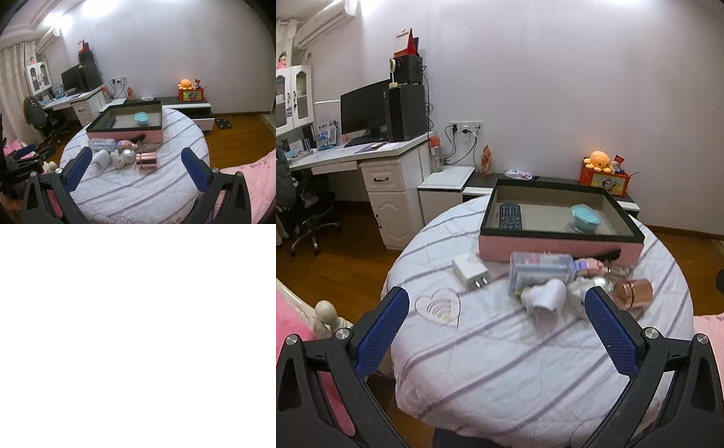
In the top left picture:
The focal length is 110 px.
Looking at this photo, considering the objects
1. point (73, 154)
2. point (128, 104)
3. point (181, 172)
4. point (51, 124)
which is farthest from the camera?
point (51, 124)

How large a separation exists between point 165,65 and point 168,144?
4.256 feet

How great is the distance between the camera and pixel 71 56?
56.73 inches

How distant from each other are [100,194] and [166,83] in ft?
4.91

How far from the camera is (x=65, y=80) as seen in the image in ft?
5.02

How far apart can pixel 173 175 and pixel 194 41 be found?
1589mm

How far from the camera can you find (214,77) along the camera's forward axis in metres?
1.18

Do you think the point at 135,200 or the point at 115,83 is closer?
the point at 135,200

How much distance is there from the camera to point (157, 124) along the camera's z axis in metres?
0.42

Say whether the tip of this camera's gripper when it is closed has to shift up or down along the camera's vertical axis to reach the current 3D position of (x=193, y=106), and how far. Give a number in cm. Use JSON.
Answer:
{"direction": "up", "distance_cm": 16.9}

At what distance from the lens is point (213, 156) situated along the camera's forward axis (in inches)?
35.02

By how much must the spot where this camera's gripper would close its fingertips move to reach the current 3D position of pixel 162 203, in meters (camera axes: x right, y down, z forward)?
(0.056, 0.146, 0.038)

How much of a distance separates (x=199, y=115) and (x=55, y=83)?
2803 millimetres

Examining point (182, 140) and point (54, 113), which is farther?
point (54, 113)

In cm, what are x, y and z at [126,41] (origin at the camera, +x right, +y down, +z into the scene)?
(-12.7, -107.4, 121.0)

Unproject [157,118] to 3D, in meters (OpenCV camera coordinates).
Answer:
(0.097, 0.003, 0.461)

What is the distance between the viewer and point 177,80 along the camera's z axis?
4.489 ft

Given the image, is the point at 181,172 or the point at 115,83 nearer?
the point at 181,172

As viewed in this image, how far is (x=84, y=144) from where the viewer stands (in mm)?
373

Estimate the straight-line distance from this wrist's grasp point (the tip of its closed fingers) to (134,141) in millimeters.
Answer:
208

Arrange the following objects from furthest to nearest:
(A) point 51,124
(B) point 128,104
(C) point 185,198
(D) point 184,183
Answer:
(A) point 51,124 > (B) point 128,104 > (D) point 184,183 > (C) point 185,198

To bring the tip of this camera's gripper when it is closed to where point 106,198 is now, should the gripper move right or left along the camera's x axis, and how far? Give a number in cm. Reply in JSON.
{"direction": "left", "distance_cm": 7.2}

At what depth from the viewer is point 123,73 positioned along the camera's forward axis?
1.47 meters

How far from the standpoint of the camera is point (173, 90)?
1.45 meters

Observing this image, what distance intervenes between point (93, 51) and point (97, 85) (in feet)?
1.95

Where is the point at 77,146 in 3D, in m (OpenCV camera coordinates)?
(-0.248, 0.122, 0.389)

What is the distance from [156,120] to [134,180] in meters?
0.27
